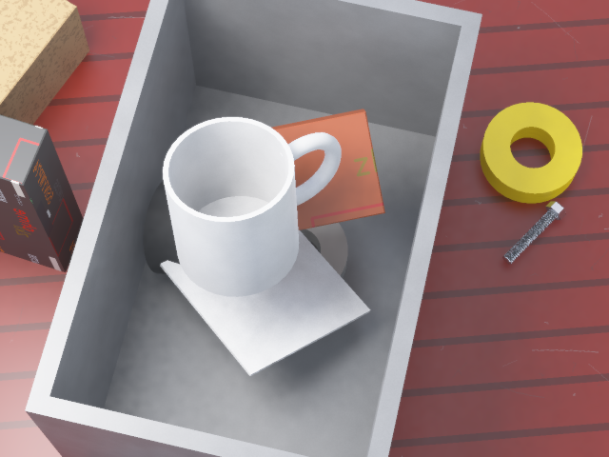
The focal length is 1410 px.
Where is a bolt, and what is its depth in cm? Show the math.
Location: (536, 230)
Endpoints: (505, 261), (561, 205)
Size in the image = sqrt((561 - 505)**2 + (261 - 205)**2) = 79 px
Physical size ~ 5.7 cm
Distance = focal length * physical size / size in the image = 1410 * 5.7 / 79 = 101.7 cm
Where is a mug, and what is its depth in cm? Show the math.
Location: (239, 185)
Endpoints: (227, 295), (259, 122)
Size in the image = sqrt((259 - 227)**2 + (295 - 122)**2) = 176 px
Physical size ~ 10.4 cm
Distance = focal length * physical size / size in the image = 1410 * 10.4 / 176 = 83.3 cm
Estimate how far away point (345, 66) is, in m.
0.946
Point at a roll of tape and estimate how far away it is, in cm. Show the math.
Location: (539, 129)
Endpoints: (485, 130), (574, 174)
Size in the image = sqrt((574 - 485)**2 + (174 - 130)**2) = 99 px
Physical size ~ 6.9 cm
Distance = focal length * physical size / size in the image = 1410 * 6.9 / 99 = 98.3 cm
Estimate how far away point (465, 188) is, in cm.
100.7
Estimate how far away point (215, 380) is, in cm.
95.4
